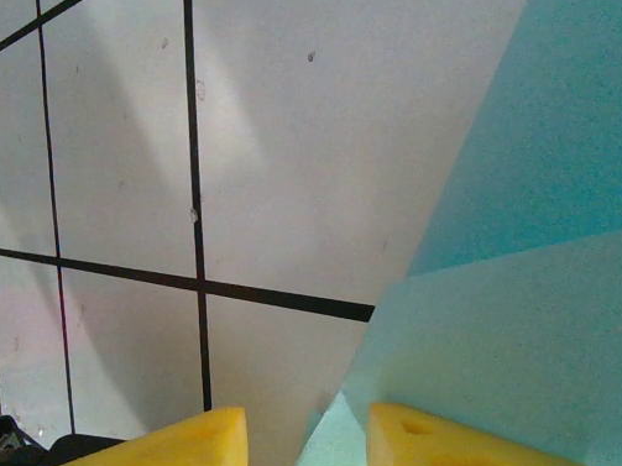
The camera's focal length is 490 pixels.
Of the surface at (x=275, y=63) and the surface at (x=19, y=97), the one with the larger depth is the surface at (x=19, y=97).
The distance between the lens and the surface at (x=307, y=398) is 120 millimeters.
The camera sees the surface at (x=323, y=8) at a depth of 108 millimeters.
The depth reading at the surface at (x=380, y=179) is 102 millimeters.
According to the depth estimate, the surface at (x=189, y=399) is 153 millimeters from the camera.
